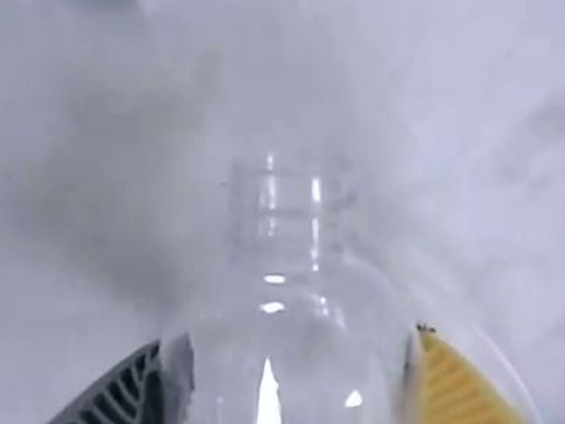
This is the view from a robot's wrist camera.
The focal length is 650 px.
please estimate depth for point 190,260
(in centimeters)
13.4 centimeters
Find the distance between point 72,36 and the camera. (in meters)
0.121 meters
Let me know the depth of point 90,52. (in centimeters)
12.2 centimeters
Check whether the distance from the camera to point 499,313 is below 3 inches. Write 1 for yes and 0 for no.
0
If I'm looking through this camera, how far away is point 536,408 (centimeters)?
15.7 centimeters
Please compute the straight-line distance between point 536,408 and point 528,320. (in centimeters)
2.3 centimeters
